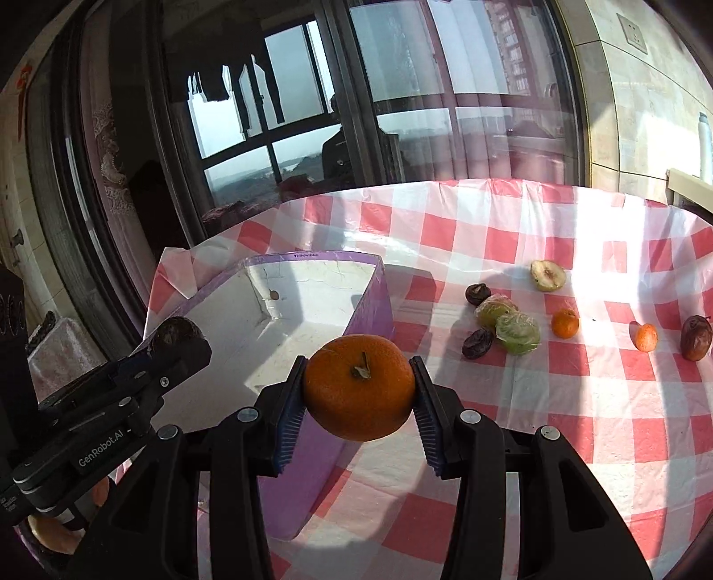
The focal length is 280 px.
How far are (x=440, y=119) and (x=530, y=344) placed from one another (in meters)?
0.559

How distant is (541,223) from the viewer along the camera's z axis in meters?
0.360

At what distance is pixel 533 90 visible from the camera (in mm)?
433

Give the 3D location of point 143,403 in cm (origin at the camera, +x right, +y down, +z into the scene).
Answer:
(-9.4, 4.9, 8.6)

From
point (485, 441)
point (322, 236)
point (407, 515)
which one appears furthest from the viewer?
point (322, 236)

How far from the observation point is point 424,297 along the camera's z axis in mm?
436

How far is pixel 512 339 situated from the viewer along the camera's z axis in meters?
0.270

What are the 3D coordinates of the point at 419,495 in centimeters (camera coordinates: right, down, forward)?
(5.4, 17.6, 18.4)

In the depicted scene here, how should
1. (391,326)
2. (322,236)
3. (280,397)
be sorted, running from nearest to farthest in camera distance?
(280,397)
(391,326)
(322,236)

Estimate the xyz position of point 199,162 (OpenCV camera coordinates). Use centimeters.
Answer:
(-44.7, -36.6, 63.5)

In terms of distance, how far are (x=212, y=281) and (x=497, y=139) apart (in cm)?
71.4

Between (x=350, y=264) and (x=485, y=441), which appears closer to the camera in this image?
(x=485, y=441)

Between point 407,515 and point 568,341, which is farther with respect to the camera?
point 568,341

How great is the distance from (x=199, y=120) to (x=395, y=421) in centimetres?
83.9

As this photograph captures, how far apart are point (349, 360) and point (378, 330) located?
0.199 metres

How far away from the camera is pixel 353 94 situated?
0.433 m

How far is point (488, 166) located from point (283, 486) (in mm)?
762

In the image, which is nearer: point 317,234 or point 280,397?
point 280,397

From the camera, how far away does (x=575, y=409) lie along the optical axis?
0.650ft

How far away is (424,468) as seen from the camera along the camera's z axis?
0.205 m

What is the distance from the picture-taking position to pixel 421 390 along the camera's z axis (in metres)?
0.092

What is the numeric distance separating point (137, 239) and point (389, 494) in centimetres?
133.0

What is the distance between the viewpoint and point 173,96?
19.33 inches
